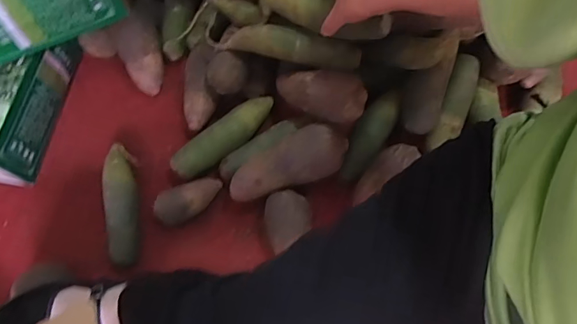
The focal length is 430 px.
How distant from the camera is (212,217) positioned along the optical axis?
0.723 m

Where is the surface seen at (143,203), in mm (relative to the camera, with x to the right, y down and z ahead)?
(-241, 70, 716)

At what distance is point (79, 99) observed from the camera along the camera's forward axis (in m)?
0.803

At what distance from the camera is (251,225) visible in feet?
2.388

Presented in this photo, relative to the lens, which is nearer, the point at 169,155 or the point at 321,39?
the point at 321,39

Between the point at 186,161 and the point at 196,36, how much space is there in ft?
0.806

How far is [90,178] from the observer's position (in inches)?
30.43

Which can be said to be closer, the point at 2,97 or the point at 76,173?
the point at 2,97

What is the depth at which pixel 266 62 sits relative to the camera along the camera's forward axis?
2.505 feet

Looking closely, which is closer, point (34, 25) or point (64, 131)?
point (34, 25)

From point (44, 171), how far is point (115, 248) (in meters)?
0.237

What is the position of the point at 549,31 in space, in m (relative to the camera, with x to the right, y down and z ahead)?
(0.152, -0.076, 0.251)

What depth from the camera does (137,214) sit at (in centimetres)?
68.6

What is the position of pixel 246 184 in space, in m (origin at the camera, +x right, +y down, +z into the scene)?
(-0.065, 0.035, 0.665)

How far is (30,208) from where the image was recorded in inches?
28.93

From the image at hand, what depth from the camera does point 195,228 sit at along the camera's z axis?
72.2cm

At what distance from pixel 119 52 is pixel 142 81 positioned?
0.242 ft

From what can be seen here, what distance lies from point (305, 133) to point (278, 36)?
6.07 inches

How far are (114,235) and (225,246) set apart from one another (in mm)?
175

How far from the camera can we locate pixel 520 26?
274mm
